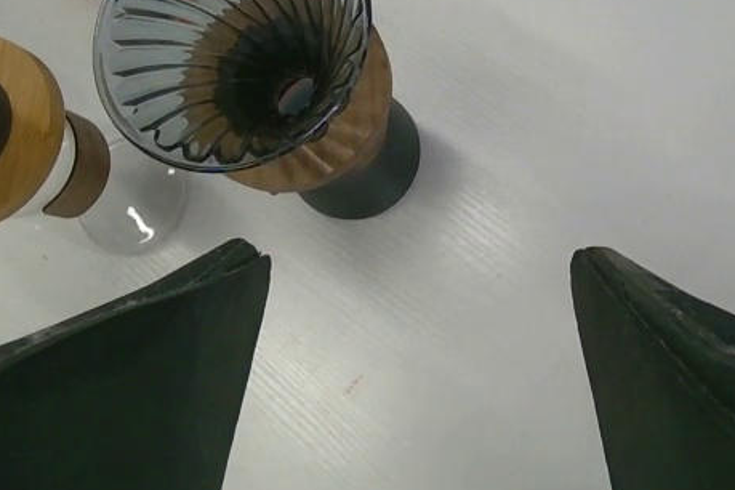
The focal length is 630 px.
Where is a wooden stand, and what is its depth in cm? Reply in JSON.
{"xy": [24, 168], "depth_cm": 29.4}
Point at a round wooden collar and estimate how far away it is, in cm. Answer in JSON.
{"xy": [356, 133], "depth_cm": 28.0}
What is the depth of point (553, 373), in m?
0.382
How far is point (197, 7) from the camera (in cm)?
27.4
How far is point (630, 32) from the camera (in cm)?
42.1
